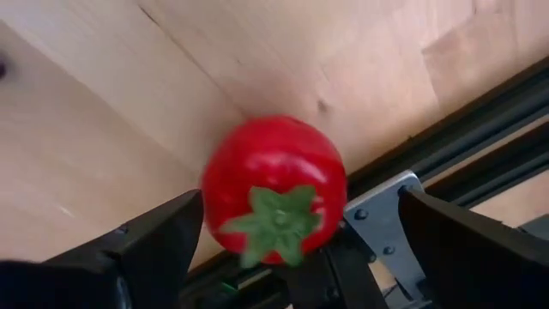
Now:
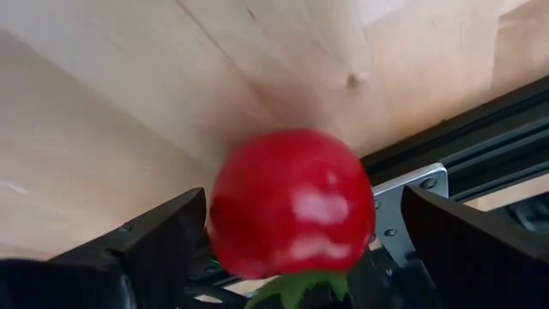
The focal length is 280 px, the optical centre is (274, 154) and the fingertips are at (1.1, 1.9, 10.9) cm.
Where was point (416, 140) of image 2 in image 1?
[391, 155]
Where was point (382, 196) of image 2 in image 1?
[366, 206]
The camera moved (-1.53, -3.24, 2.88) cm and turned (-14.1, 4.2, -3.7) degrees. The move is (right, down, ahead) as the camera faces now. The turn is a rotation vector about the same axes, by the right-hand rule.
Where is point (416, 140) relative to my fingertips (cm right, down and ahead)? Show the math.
Match in image 1: (391, 155)
Lens distortion: small
Without the rotation = (391, 155) rotated by (14.1, -4.2, 3.7) degrees = (372, 93)
Disparity in y = 93 - 140 = -47 px
Pixels from centre = 93 - 154 = -61 px
Depth = (focal length · move down - pixels from centre · move ahead) / disparity = (280 · (-3.24) - (-61) · 2.88) / (-47) = (-907.2 - (-175.68)) / (-47) = -731.52 / (-47) = 15.6 cm
Right of the camera = (x - centre x) · depth / focal length = (416 - 274) · 15.6 / 280 = 7.9 cm
Down from the camera = (y - centre y) · depth / focal length = (140 - 154) · 15.6 / 280 = -0.8 cm
From the fingertips = (right, down, depth) - fingertips = (7.9, -0.8, 15.6) - (1.1, 1.9, 10.9) = (6.8, -2.7, 4.7) cm
Would closing now pinch that exact spot? no
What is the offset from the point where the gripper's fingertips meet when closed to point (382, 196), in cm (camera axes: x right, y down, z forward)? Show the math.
Match in image 1: (366, 206)
Lens distortion: small
Without the rotation = (366, 206) rotated by (14.1, -4.2, 3.7) degrees = (341, 141)
Disparity in y = 141 - 196 = -55 px
Pixels from centre = 141 - 154 = -13 px
Depth = (focal length · move down - pixels from centre · move ahead) / disparity = (280 · (-3.24) - (-13) · 2.88) / (-55) = (-907.2 - (-37.44)) / (-55) = -869.76 / (-55) = 15.8 cm
Right of the camera = (x - centre x) · depth / focal length = (382 - 274) · 15.8 / 280 = 6.1 cm
Down from the camera = (y - centre y) · depth / focal length = (196 - 154) · 15.8 / 280 = 2.4 cm
From the fingertips = (right, down, depth) - fingertips = (6.1, 2.4, 15.8) - (1.1, 1.9, 10.9) = (5.0, 0.5, 4.9) cm
Would closing now pinch that exact spot? no
